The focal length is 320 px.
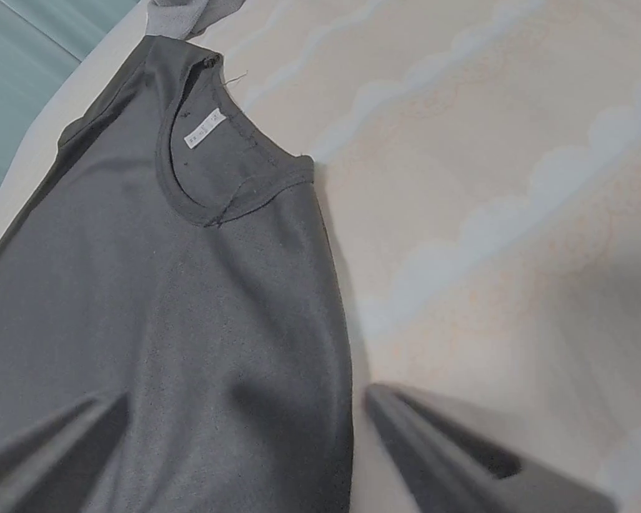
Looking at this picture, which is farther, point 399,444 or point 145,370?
point 145,370

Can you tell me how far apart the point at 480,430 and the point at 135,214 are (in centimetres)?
21.6

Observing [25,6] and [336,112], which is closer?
[336,112]

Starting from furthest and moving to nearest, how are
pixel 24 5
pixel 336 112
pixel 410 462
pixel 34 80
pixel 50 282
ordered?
pixel 34 80
pixel 24 5
pixel 50 282
pixel 336 112
pixel 410 462

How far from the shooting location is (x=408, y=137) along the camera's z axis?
12.7 cm

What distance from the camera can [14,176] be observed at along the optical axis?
0.657 meters

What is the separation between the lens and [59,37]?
992 mm

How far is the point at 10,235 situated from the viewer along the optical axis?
34.7cm

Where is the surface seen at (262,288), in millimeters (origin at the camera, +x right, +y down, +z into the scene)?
(-23, 13, 128)

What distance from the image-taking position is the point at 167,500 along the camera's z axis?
10.3 centimetres

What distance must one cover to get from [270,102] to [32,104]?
6.383 feet

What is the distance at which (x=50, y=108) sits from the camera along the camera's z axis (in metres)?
0.809

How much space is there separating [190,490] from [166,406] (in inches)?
1.45

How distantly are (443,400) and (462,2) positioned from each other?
0.183 m

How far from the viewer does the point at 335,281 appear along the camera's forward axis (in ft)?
0.387

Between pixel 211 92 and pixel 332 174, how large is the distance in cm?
14.3

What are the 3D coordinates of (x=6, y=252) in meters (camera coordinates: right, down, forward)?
(-0.469, 0.003, 0.344)

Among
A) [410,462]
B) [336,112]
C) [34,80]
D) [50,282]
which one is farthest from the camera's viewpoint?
[34,80]

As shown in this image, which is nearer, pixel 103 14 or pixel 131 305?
pixel 131 305

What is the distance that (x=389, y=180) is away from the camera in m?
0.124

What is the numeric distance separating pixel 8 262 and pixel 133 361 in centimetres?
38.0

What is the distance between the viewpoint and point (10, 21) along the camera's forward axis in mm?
806

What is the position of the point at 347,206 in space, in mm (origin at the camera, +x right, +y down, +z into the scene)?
(11, -19, 128)
